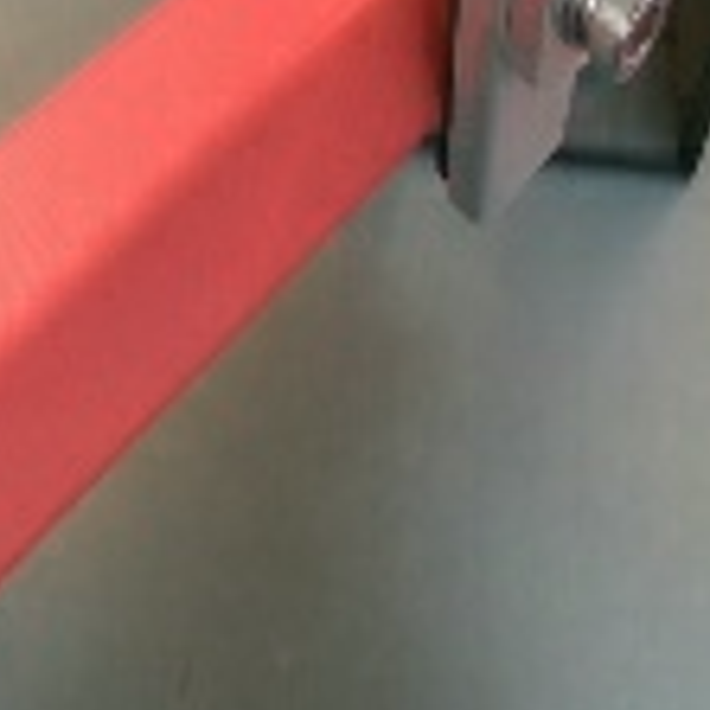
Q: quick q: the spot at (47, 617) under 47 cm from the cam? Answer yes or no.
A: Yes.
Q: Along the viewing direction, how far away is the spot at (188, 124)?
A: 12.1 cm.
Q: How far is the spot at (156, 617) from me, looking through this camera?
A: 20.2 cm.
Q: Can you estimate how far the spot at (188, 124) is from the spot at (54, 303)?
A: 2.3 cm.
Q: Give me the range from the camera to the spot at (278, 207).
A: 13.3 cm.
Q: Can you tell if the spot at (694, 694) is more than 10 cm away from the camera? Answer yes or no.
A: Yes.
